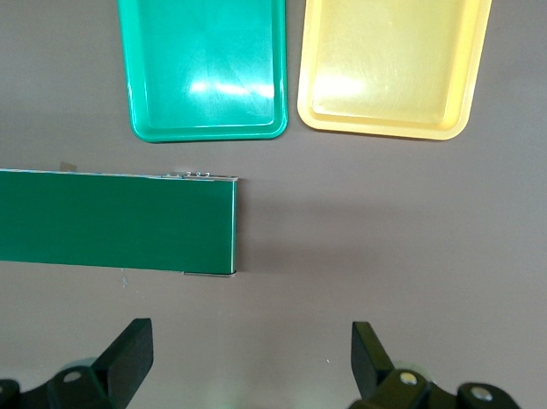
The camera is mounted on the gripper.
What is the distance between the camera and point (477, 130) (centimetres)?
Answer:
54.6 cm
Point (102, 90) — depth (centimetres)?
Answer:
56.6 cm
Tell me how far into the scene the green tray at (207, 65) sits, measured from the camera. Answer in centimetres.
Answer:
54.8 cm
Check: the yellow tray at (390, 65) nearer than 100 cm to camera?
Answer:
yes
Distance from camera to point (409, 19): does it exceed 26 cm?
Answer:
yes
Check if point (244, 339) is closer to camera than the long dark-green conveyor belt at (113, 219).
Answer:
no
